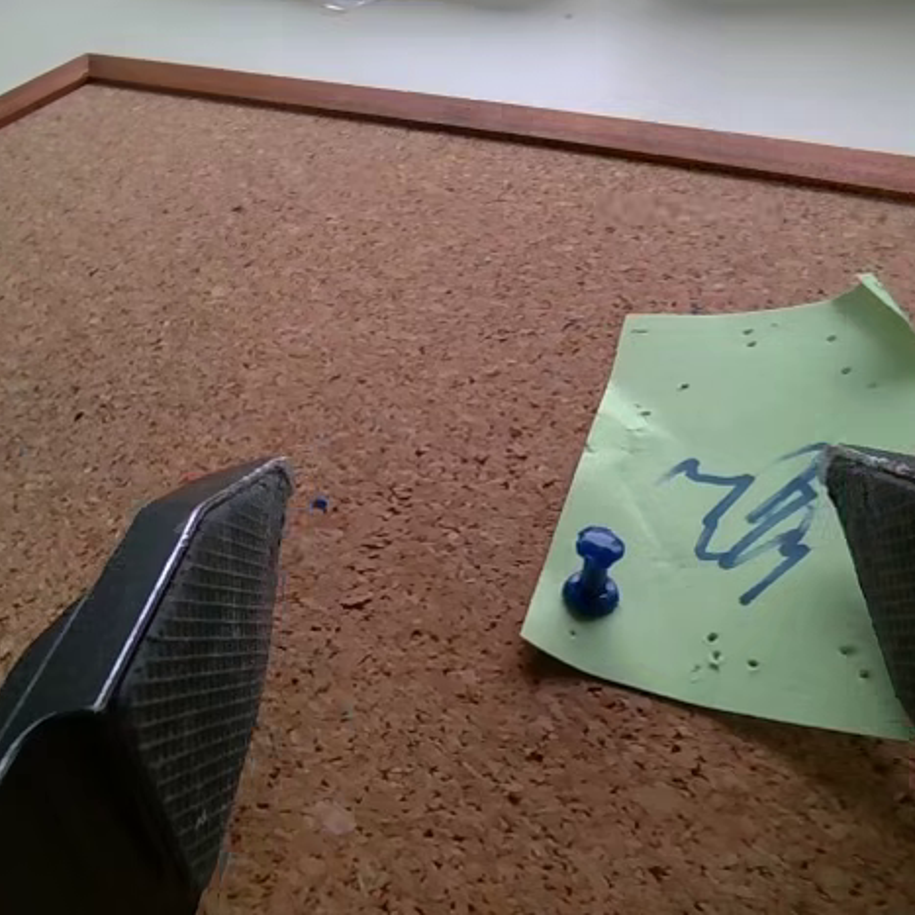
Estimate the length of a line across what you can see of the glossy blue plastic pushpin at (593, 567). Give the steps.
Actual size ~ 1.4 cm
Edges: (587, 620), (599, 525)
Size in pixels = sqrt((599 - 587)**2 + (620 - 525)**2) = 96 px
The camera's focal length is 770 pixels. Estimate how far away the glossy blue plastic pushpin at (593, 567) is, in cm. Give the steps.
Distance = focal length * actual size / size in pixels = 770 * 1.4 / 96 = 11.2 cm
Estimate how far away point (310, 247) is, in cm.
18.6
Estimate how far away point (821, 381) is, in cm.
13.7
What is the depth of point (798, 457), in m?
0.13
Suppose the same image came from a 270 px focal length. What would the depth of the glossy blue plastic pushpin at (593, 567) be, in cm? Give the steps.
Distance = focal length * actual size / size in pixels = 270 * 1.4 / 96 = 3.9 cm
